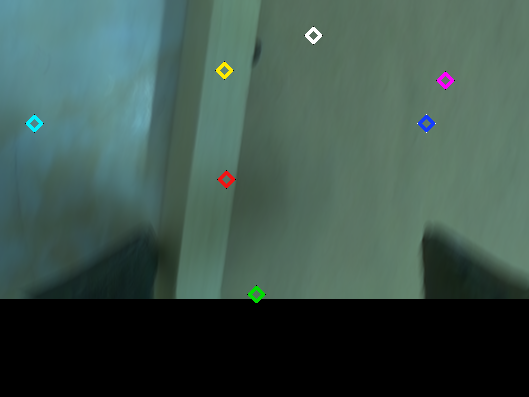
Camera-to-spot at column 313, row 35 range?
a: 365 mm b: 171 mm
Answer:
b
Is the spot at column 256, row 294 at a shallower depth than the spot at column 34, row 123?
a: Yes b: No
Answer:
b
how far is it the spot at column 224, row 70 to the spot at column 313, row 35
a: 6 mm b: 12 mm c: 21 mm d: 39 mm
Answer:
d
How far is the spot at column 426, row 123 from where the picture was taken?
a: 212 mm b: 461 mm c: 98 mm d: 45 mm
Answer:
a
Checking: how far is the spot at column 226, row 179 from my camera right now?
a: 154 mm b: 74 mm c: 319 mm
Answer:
a
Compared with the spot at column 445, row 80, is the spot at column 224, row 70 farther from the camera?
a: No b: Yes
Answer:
a
